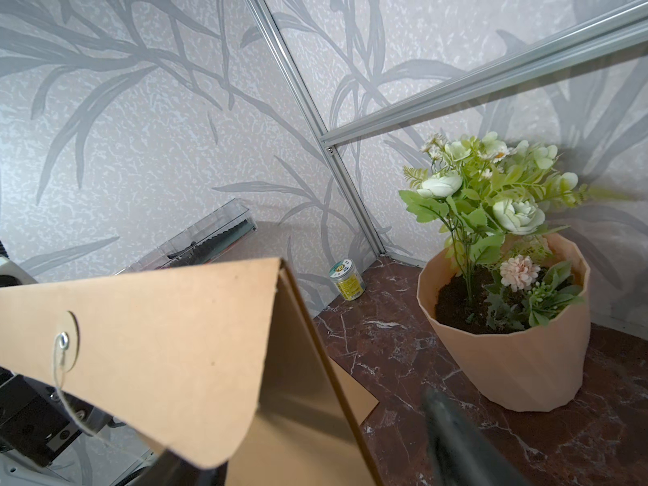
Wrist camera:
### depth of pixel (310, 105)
768 mm

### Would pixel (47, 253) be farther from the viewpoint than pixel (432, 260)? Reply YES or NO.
YES

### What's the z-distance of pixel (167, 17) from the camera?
628 mm

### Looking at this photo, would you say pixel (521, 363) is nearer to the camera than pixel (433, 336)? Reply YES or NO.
YES

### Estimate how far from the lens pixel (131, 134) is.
630 mm

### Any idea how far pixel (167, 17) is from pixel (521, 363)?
901 mm

